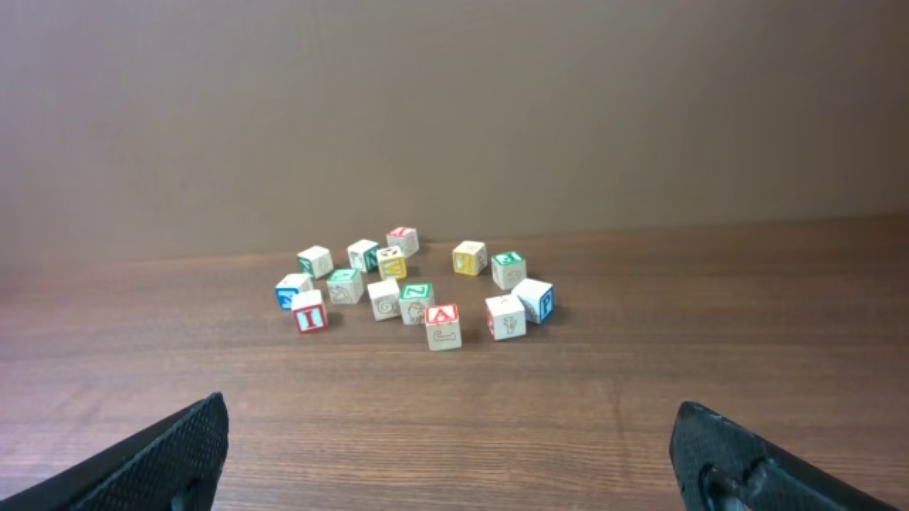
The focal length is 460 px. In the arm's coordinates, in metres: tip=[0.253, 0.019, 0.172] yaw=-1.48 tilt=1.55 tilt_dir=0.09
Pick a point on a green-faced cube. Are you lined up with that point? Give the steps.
Green-faced cube: at (418, 298)
Going straight down, the gripper lands: below the image
Gap right in the image ≈ -0.051 m
Gap up in the image ≈ 0.322 m
Image right, in the arm's axes = (cos(yaw), sin(yaw)) = (cos(-1.48), sin(-1.48)) = (0.091, -0.996)
Image up, in the arm's axes = (-sin(yaw), cos(yaw)) = (0.996, 0.091)
Move = gap right * image right + gap up * image up = -0.051 * (0.091, -0.996) + 0.322 * (0.996, 0.091) = (0.316, 0.080) m
Target = tip + move = (0.253, 0.019) + (0.316, 0.080) = (0.569, 0.099) m
Distance to move = sqrt(0.316^2 + 0.080^2) = 0.326 m
Lined up (within 0.02 m)? 0.326 >= 0.02, so no
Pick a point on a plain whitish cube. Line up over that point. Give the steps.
Plain whitish cube: at (506, 324)
Going straight down, the gripper lands: below the image
Gap right in the image ≈ 0.032 m
Gap up in the image ≈ 0.281 m
Image right, in the arm's axes = (cos(yaw), sin(yaw)) = (cos(-1.48), sin(-1.48)) = (0.091, -0.996)
Image up, in the arm's axes = (-sin(yaw), cos(yaw)) = (0.996, 0.091)
Move = gap right * image right + gap up * image up = 0.032 * (0.091, -0.996) + 0.281 * (0.996, 0.091) = (0.283, -0.006) m
Target = tip + move = (0.253, 0.019) + (0.283, -0.006) = (0.536, 0.013) m
Distance to move = sqrt(0.283^2 + (-0.006)^2) = 0.283 m
Already lined up (within 0.02 m)? 0.283 >= 0.02, so no
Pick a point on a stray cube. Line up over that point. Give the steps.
Stray cube: at (534, 291)
Going straight down, the gripper lands: below the image
Gap right in the image ≈ 0.063 m
Gap up in the image ≈ 0.312 m
Image right, in the arm's axes = (cos(yaw), sin(yaw)) = (cos(-1.48), sin(-1.48)) = (0.091, -0.996)
Image up, in the arm's axes = (-sin(yaw), cos(yaw)) = (0.996, 0.091)
Move = gap right * image right + gap up * image up = 0.063 * (0.091, -0.996) + 0.312 * (0.996, 0.091) = (0.316, -0.034) m
Target = tip + move = (0.253, 0.019) + (0.316, -0.034) = (0.569, -0.015) m
Distance to move = sqrt(0.316^2 + (-0.034)^2) = 0.318 m
Already lined up (within 0.02 m)? 0.318 >= 0.02, so no
